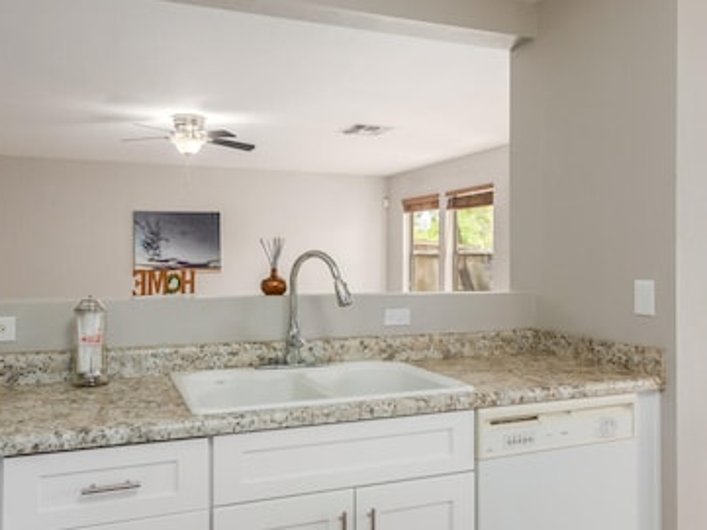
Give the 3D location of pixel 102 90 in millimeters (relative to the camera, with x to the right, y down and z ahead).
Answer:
(-1579, -1096, 3661)

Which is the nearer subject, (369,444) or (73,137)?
(369,444)

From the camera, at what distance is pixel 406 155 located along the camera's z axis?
6139 mm

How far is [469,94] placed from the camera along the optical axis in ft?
13.0

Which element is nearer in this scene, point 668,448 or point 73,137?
point 668,448

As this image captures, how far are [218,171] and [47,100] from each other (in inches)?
113

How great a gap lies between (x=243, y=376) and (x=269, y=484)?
0.54 metres

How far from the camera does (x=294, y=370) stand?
2044 millimetres

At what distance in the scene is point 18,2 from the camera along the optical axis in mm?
2436

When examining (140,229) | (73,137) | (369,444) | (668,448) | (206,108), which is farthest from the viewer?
(140,229)

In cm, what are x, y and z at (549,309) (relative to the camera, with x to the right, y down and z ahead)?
(80, 18, 254)

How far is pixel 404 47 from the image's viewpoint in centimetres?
308

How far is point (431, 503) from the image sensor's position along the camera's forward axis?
1697 millimetres

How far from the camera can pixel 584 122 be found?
2343 millimetres

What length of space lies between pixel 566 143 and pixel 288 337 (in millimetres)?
1345

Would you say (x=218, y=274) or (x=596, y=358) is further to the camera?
(x=218, y=274)

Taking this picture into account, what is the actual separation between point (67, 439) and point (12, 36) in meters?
2.31

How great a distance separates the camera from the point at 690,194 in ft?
6.58

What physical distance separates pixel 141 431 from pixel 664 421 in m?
1.65

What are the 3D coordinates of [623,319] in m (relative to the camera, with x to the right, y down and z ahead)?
(0.95, 0.19, 2.19)

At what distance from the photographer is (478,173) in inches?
238

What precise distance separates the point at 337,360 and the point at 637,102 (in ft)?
4.53

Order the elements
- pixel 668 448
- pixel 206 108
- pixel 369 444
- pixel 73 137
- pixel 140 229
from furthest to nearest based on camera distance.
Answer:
pixel 140 229 > pixel 73 137 > pixel 206 108 > pixel 668 448 > pixel 369 444
